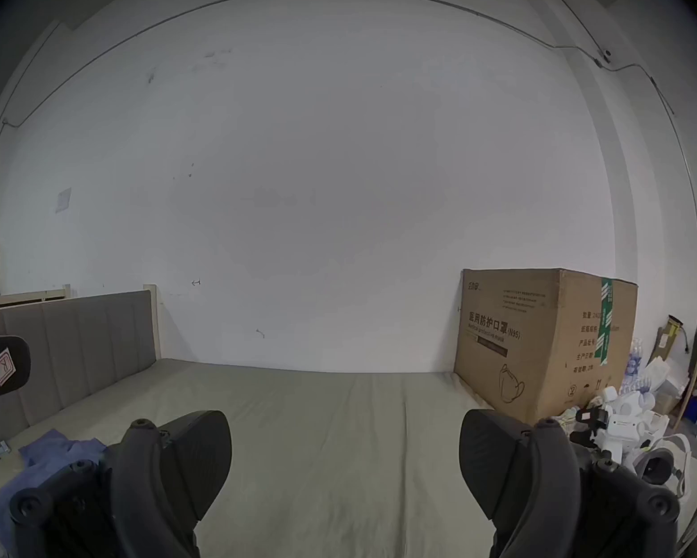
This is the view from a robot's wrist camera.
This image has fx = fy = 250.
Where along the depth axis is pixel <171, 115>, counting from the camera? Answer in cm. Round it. 103
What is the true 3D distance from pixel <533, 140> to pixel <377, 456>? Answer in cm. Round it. 172
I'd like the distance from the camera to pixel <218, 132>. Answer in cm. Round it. 105
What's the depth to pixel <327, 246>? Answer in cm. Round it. 108
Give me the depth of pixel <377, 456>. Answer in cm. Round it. 50
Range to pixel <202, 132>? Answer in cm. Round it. 105
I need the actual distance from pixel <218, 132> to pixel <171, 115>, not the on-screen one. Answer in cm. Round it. 41
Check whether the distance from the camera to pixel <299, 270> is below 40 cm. No
